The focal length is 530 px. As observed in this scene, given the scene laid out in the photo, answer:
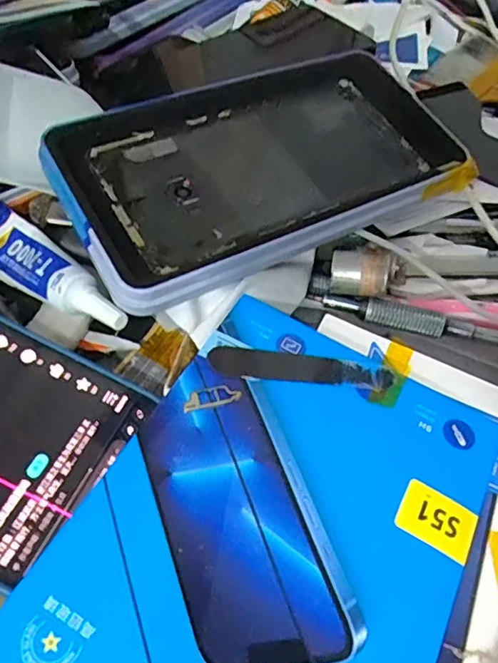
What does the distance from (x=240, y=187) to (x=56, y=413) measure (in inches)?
5.02

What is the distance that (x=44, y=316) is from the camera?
225mm

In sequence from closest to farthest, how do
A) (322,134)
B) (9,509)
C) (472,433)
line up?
1. (9,509)
2. (472,433)
3. (322,134)

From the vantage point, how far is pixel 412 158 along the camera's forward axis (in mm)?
268

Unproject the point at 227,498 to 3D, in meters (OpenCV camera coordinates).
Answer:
(-0.007, 0.055, 0.174)

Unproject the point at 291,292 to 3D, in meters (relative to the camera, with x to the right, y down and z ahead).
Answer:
(0.019, -0.017, 0.235)

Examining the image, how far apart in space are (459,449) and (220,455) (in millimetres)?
87

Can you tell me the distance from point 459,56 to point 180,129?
0.796 feet

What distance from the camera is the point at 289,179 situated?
25.1 centimetres

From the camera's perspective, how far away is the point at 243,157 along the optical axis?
0.836 ft

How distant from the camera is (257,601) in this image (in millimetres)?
159

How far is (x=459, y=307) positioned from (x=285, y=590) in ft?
0.480

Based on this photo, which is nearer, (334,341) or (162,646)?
(162,646)

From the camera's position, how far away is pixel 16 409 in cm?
18.9

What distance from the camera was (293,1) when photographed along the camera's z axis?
37.2 centimetres

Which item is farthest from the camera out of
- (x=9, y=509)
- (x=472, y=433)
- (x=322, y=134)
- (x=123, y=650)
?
(x=322, y=134)

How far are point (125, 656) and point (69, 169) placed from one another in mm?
181

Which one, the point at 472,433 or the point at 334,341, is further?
the point at 334,341

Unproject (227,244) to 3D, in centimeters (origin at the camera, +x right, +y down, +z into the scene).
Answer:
(-0.9, -3.6, 22.4)

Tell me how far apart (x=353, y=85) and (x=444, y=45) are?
6.82 inches

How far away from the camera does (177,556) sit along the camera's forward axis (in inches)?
6.41

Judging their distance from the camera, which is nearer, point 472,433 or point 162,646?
point 162,646

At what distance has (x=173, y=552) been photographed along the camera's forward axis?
0.535 ft
